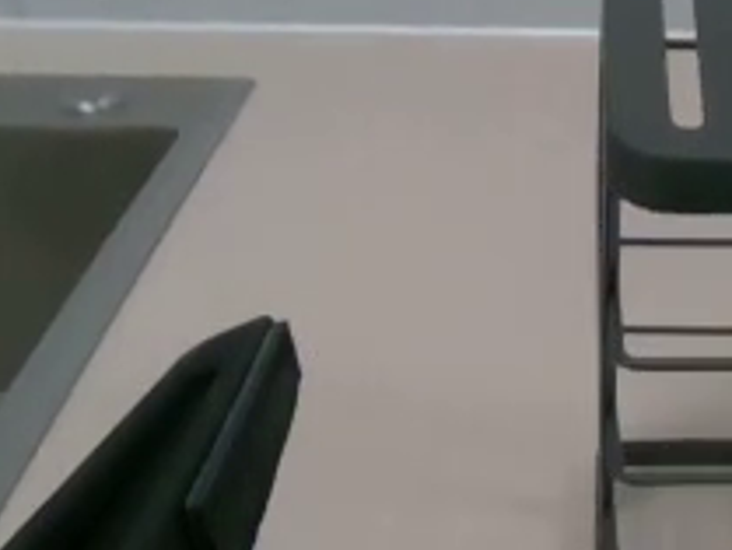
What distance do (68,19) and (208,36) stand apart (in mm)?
86

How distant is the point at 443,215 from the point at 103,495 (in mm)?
438

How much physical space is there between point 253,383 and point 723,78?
10.9 cm

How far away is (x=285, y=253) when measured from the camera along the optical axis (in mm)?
524

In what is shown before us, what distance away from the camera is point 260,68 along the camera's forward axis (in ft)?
2.242

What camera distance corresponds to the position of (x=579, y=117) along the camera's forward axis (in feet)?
1.992

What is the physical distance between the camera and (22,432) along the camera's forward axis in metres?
0.441

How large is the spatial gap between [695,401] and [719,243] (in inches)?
3.79

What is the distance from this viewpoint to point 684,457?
376mm

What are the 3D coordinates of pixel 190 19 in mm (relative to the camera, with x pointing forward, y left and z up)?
(739, 96, 146)

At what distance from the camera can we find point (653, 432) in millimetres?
395

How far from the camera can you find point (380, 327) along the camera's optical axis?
1.545 ft

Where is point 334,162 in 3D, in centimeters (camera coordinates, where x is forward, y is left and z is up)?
(58.6, 1.3, 5.2)

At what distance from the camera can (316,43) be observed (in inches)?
27.74

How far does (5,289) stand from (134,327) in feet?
0.704

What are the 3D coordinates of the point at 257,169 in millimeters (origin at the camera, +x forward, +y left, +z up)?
(588, 49, 48)

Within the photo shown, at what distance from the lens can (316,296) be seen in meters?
0.494

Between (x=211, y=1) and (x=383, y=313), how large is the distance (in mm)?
317
